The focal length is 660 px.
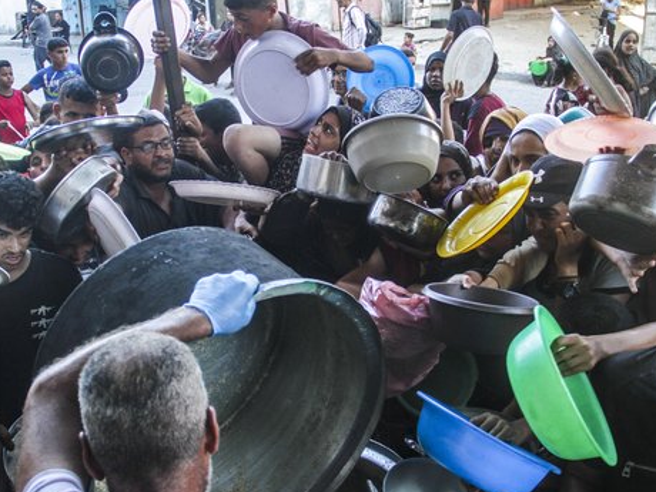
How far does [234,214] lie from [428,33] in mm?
16942

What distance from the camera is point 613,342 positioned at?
2.16 meters

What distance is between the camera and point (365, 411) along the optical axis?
2.20m

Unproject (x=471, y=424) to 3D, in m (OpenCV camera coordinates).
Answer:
(0.44, 0.55, 2.04)

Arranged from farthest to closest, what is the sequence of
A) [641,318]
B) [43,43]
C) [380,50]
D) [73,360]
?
[43,43] > [380,50] > [641,318] > [73,360]

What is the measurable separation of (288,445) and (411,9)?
19474 mm

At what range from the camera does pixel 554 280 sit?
2.80 m

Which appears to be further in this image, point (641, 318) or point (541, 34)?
point (541, 34)

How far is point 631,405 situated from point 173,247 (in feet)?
4.89

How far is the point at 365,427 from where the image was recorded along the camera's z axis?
2.20 meters

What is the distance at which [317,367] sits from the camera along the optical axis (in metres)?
2.36

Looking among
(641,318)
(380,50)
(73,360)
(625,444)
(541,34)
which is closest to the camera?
(73,360)

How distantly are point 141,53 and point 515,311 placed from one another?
314 centimetres

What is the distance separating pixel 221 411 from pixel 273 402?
0.19 metres

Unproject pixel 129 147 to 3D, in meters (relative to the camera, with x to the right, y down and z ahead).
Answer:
(-1.08, -0.53, 3.55)

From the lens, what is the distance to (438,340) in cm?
251

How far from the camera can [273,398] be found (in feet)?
8.07

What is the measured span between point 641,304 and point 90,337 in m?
2.18

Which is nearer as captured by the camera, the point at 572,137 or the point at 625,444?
the point at 625,444

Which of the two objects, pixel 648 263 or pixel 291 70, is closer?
pixel 648 263

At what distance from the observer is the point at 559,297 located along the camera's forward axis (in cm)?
279

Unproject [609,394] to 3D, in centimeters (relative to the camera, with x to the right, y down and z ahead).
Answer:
(89, 47, 211)

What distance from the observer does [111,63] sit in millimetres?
3970
